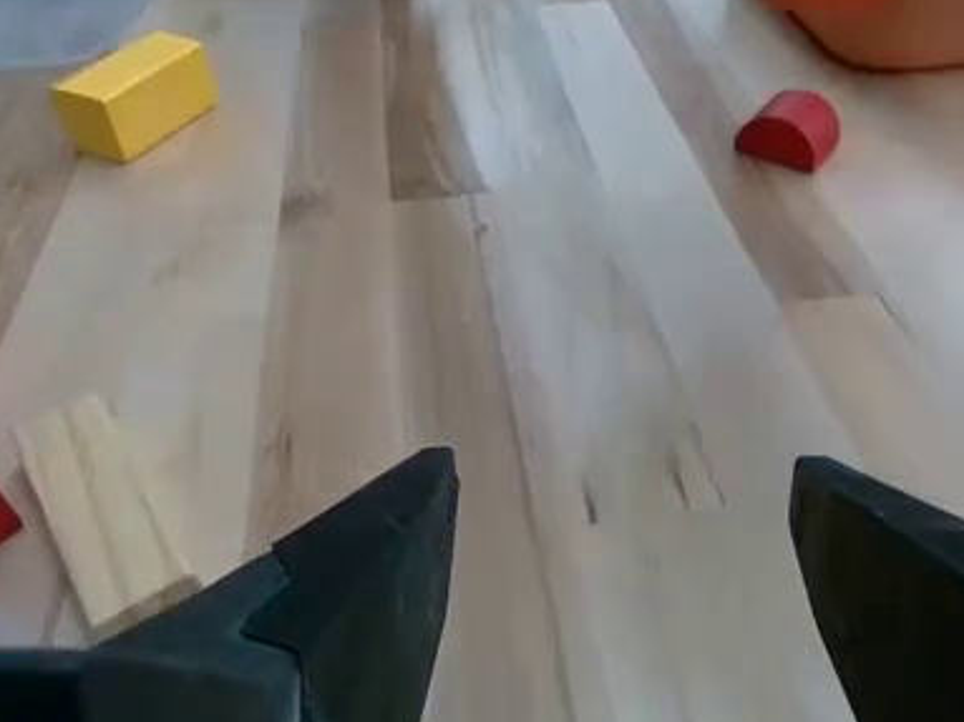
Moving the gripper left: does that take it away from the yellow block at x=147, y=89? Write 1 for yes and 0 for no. 0
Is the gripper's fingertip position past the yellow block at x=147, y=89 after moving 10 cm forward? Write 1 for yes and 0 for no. 0
